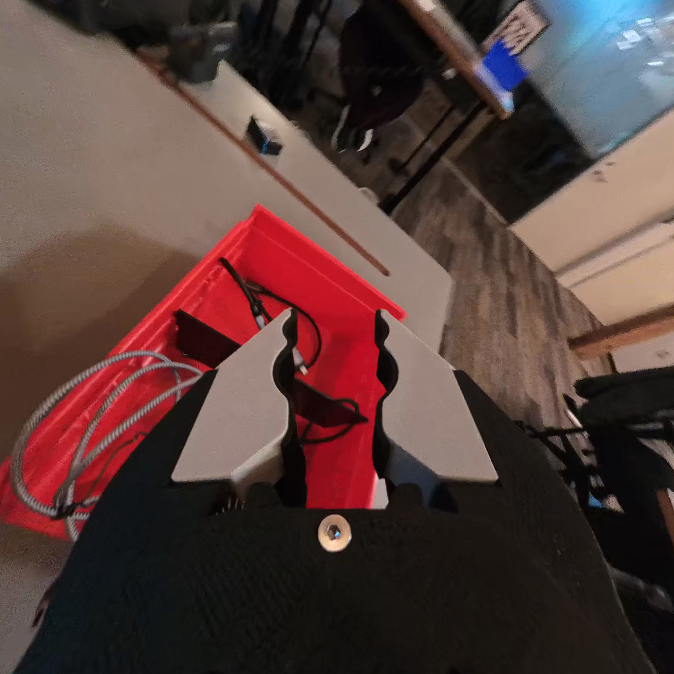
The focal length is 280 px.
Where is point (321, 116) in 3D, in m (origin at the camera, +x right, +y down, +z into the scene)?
(-0.119, -1.642, 2.104)

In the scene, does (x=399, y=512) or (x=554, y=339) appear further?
(x=554, y=339)

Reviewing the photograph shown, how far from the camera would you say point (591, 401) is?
157.2 centimetres

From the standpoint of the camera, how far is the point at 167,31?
1.559ft

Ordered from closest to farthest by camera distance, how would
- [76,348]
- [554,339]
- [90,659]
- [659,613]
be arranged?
[90,659]
[76,348]
[659,613]
[554,339]

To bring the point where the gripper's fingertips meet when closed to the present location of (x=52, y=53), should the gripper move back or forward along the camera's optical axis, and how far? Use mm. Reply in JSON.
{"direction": "forward", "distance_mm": 202}

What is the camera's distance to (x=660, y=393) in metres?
1.367

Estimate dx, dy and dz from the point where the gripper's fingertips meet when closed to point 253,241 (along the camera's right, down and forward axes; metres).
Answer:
(-0.094, -0.095, 0.168)

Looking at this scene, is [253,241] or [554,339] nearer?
[253,241]

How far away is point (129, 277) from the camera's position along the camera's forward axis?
0.972ft

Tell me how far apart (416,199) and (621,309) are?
11.346 feet

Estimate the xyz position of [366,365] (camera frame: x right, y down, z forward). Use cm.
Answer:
(3.6, 3.5, 34.3)

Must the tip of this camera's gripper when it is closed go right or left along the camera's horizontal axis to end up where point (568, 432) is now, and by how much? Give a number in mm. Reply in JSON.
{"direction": "right", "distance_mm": 1162}

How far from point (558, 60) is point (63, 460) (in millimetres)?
4066

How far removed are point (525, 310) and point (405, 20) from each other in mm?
2432

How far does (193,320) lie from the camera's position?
8.89 inches

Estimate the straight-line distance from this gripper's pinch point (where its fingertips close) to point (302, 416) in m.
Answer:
0.199

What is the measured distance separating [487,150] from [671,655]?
3.880m

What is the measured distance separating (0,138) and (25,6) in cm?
24.2

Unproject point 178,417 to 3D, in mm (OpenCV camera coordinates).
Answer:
(-43, 22, 78)

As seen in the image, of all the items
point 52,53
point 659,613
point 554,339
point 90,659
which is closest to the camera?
point 90,659

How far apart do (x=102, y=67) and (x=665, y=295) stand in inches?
210.48

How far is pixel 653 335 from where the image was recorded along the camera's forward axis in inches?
99.37

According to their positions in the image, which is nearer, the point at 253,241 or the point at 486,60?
the point at 253,241

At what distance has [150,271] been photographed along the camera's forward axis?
12.23 inches

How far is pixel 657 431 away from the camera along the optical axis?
128.7 cm

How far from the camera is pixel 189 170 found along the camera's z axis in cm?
39.5
